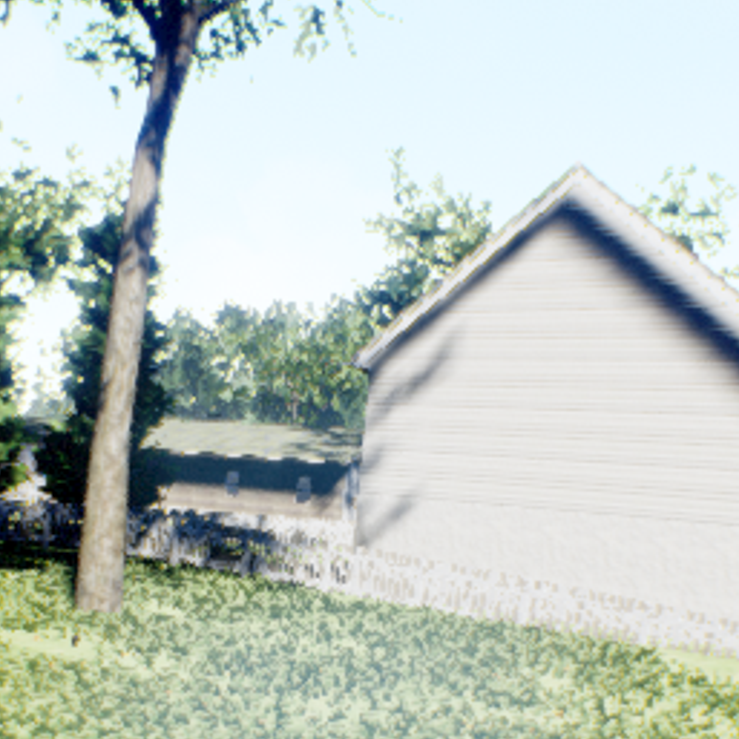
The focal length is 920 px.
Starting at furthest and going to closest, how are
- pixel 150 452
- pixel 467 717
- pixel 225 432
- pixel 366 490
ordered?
pixel 225 432, pixel 150 452, pixel 366 490, pixel 467 717

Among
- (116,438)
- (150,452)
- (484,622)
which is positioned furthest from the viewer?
(150,452)

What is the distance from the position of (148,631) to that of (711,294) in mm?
14368

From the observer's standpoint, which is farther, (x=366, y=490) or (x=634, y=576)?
(x=366, y=490)

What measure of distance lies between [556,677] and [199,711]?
21.5ft

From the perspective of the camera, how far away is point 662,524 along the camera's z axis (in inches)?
814

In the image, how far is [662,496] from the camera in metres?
20.8

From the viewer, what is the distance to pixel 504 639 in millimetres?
16497

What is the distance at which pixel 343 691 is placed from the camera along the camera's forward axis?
10647mm

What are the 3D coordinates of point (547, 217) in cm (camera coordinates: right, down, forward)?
(414, -335, 2327)

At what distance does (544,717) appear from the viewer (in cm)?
1100

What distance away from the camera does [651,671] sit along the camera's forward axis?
1548cm

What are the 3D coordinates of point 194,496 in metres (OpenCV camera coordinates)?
(-10.78, 7.87, 55.38)

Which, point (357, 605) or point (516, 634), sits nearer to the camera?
point (516, 634)

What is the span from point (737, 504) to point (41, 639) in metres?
14.8

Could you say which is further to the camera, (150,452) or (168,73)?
(150,452)

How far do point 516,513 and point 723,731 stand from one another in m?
10.8

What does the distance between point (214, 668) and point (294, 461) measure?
41.1 m

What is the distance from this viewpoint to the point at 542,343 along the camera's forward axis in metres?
22.8

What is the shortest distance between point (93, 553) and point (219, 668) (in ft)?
16.6

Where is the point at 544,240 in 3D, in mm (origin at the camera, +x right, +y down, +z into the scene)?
(4083, -2821, 23205)

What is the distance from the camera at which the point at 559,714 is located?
11.3 m

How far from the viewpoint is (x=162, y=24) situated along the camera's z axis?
1659cm
